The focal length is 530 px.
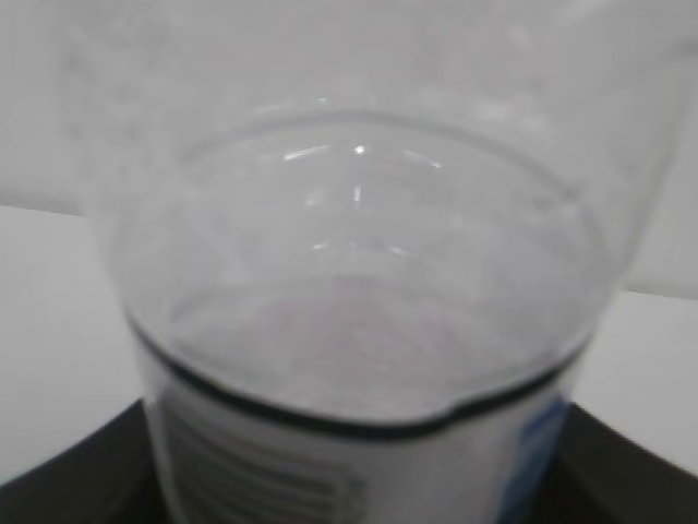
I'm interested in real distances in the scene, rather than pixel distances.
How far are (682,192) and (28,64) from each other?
472mm

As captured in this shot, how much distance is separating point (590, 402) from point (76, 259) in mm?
351

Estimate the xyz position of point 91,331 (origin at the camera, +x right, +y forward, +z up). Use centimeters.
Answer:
(-15.8, 32.7, -5.4)

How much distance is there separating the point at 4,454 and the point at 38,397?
0.04 metres

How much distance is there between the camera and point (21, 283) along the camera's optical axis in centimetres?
35.7

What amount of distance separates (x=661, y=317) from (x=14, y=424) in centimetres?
40.4

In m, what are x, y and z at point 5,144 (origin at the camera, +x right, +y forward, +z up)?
(-0.270, 0.422, 0.076)

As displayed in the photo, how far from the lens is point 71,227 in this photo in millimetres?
418

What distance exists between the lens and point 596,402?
0.31m

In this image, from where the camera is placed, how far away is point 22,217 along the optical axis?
422 mm

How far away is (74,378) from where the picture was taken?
29.4 cm

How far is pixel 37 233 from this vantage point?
408mm

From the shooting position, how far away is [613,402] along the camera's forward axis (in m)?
0.31

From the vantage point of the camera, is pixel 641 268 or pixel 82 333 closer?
pixel 82 333

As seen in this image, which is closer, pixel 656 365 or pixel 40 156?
pixel 656 365

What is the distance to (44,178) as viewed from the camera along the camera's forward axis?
17.14 inches
